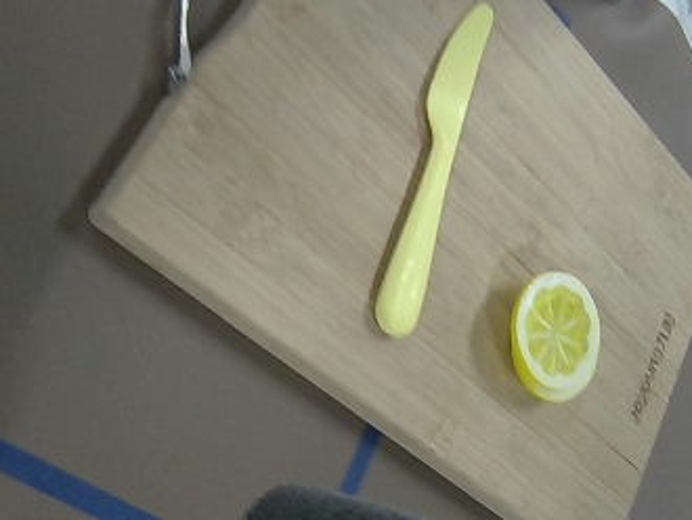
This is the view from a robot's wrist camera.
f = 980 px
Estimate the camera's range to the point at (55, 91).

36.3 cm

So how far away from us is the point at (422, 388) in this picture?

43.3 cm

Tell me the distance from the camera to the point at (592, 74).

52.7 cm

So how far away from us is the point at (628, 105) in this picture?

54.4 cm

Tell me how far into the scene the point at (152, 319) sits, measured from the camera.

37.7 cm

is the camera less than 20 cm away from the point at (126, 397)
Write 1 for yes and 0 for no.

0

Quick sanity check: the point at (5, 432) more than 20 cm out from the camera? Write 1 for yes and 0 for no.

1

Not the pixel distance, the real one: how far is the point at (126, 397) from the point at (422, 388)?

13.3 cm

